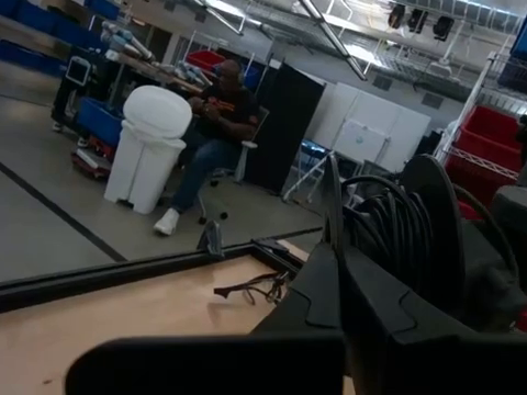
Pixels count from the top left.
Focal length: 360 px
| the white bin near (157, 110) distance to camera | 2445 mm |
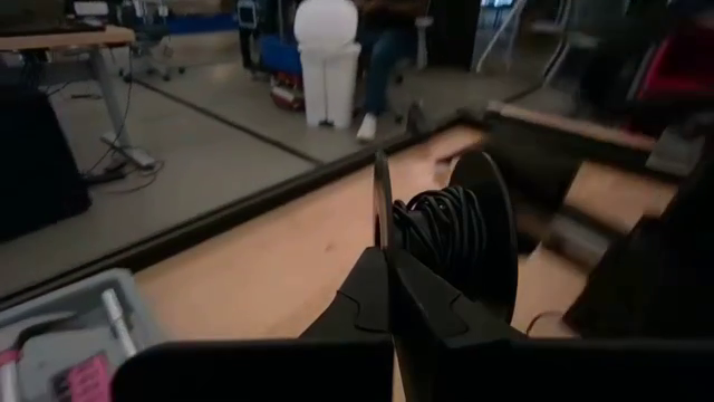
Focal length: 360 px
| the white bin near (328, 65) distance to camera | 2580 mm |
